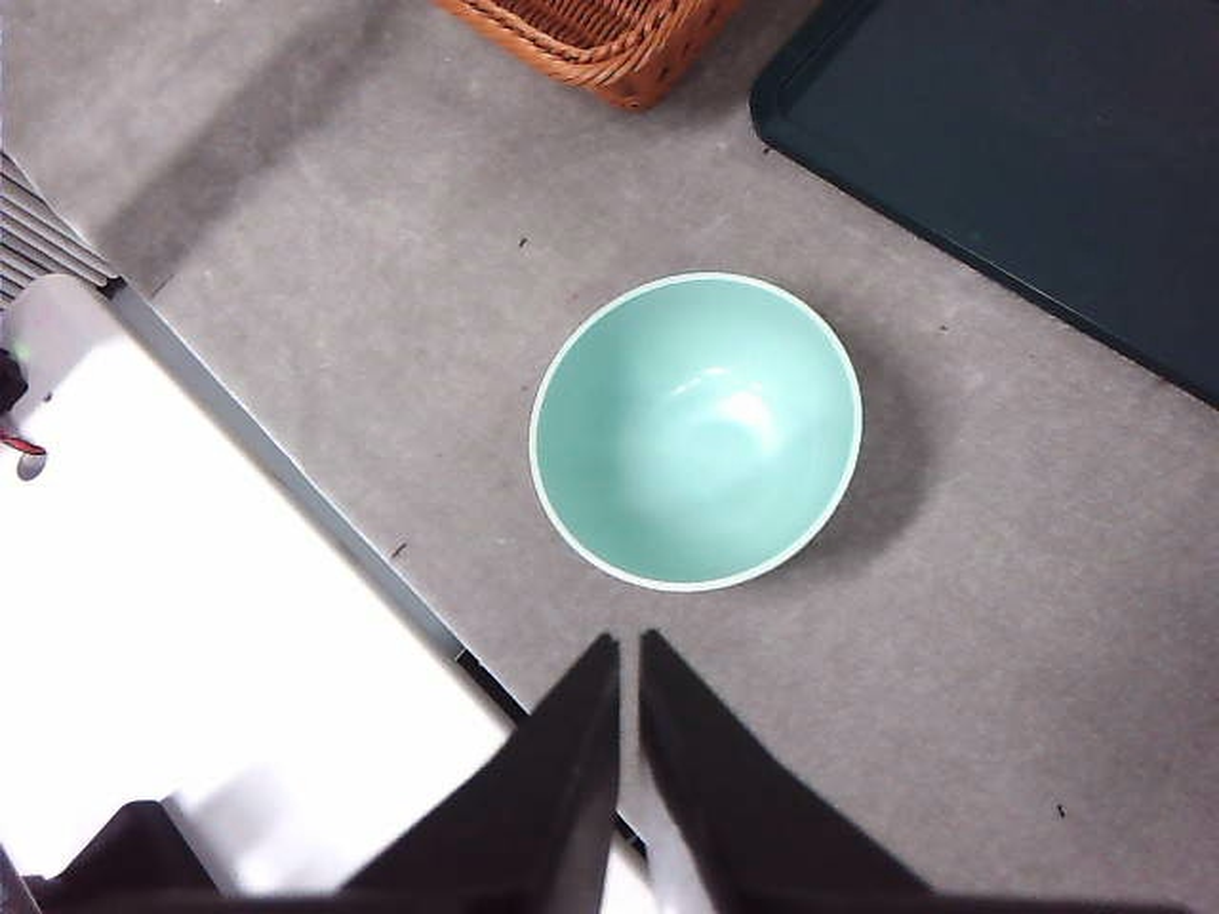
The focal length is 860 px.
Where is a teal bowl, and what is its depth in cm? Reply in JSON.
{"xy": [696, 427], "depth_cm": 35.7}
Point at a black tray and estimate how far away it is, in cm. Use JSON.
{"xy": [1039, 134], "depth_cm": 35.8}
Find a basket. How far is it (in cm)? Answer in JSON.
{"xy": [623, 48], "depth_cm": 35.9}
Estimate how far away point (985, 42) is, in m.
0.38
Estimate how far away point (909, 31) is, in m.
0.39
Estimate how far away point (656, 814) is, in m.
0.10
